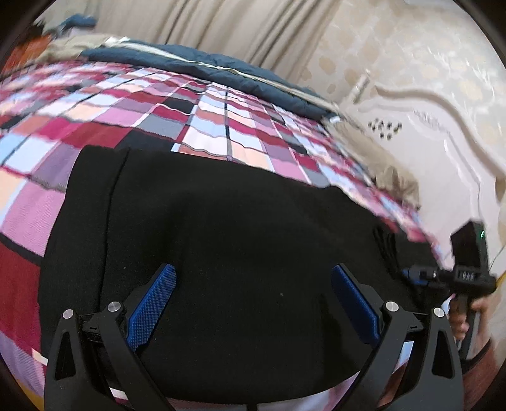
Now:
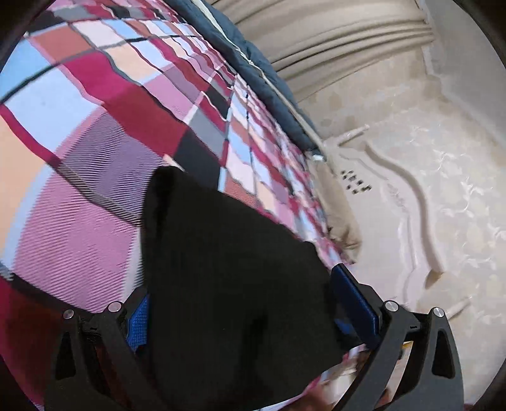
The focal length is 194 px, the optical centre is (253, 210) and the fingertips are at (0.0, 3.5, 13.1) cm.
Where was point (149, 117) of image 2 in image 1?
[96, 134]
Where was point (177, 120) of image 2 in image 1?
[124, 127]
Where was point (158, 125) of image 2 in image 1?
[103, 136]
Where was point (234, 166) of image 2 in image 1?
[197, 140]
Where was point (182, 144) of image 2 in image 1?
[126, 140]
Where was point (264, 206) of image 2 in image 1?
[245, 163]
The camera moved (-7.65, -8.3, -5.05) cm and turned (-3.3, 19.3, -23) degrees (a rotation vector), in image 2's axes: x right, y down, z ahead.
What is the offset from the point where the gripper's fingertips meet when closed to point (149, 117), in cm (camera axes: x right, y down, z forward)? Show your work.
Match in image 1: (96, 134)
Lens distortion: too large to triangulate
Estimated depth ≈ 13.5 cm
Right of the camera ≈ -9.0 cm
Down from the camera ≈ -8.0 cm
Offset = (right, down, depth) − fingertips = (-9.0, -8.0, 13.5) − (0.0, 3.5, 13.1) = (-9.0, -11.5, 0.4) cm
Between the fingers? no
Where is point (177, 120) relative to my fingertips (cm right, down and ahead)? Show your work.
Match in image 1: (124, 127)
Lens distortion: too large to triangulate
Estimated depth ≈ 17.2 cm
Right of the camera ≈ -7.7 cm
Down from the camera ≈ -9.3 cm
Offset = (right, down, depth) − fingertips = (-7.7, -9.3, 17.2) − (0.0, 3.5, 13.1) = (-7.7, -12.8, 4.1) cm
Between the fingers? no
